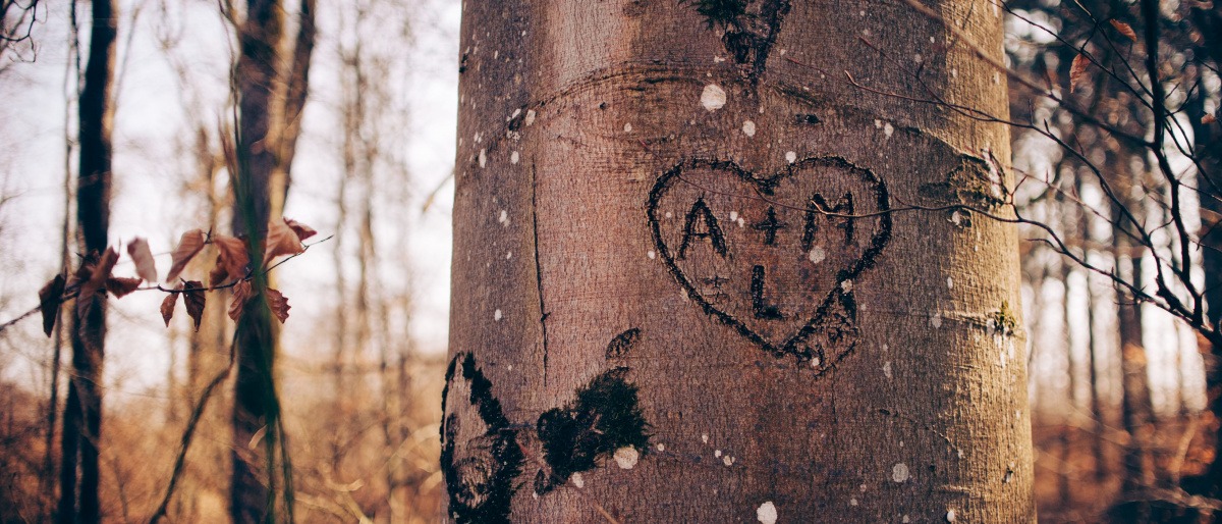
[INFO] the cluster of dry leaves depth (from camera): 81 cm
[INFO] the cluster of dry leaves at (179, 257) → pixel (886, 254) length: 65 cm
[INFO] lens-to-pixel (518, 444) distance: 75 cm
